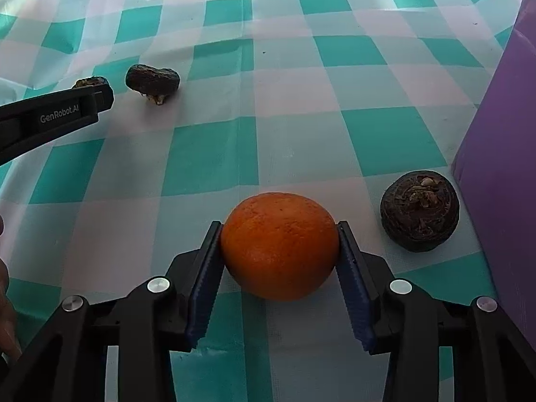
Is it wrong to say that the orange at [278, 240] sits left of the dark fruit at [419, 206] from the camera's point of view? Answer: no
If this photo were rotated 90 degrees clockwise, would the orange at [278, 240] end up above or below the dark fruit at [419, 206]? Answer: above
